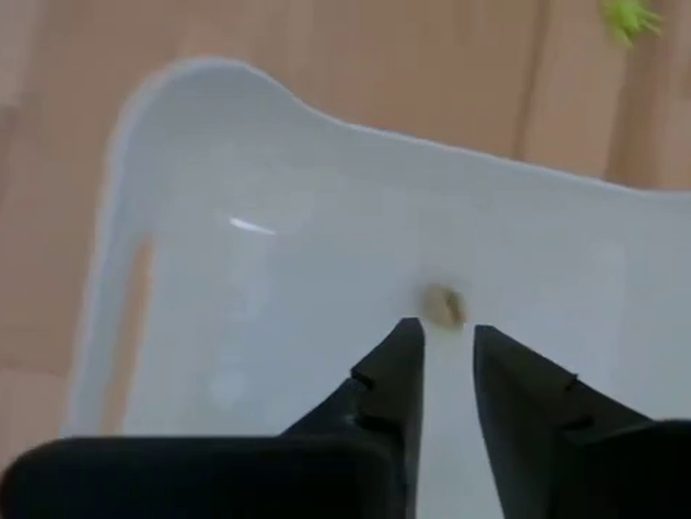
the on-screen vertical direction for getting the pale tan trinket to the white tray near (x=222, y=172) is up
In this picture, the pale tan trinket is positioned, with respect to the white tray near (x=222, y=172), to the right.
